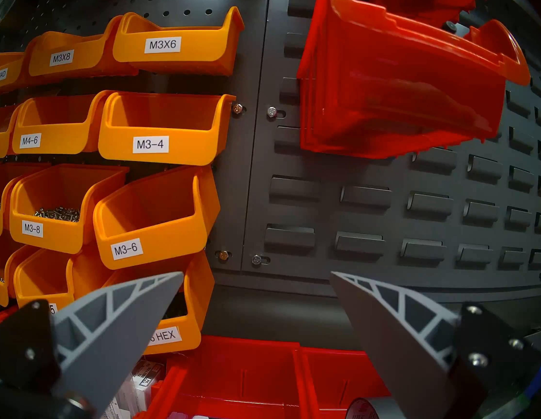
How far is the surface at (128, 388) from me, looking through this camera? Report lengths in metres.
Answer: approximately 0.160 m
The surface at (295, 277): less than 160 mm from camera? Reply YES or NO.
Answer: NO
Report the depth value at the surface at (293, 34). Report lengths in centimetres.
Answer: approximately 23.0 cm
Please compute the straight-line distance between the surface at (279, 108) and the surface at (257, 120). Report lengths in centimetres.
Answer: approximately 2.6 cm
